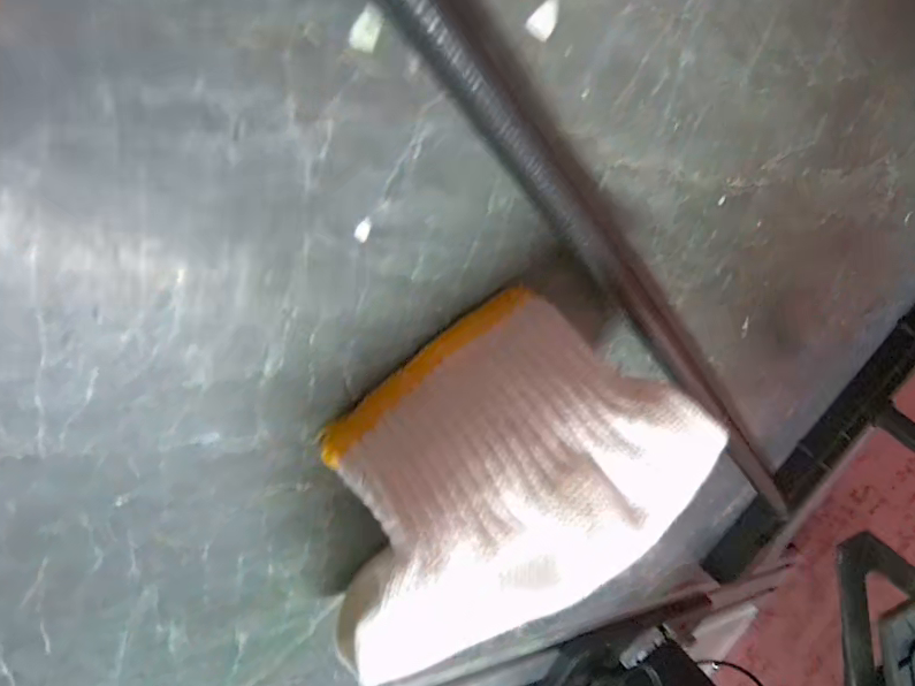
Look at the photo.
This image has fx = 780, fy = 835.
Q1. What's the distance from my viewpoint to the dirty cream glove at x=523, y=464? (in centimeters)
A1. 20.5

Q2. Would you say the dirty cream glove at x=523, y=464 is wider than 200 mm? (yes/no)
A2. No

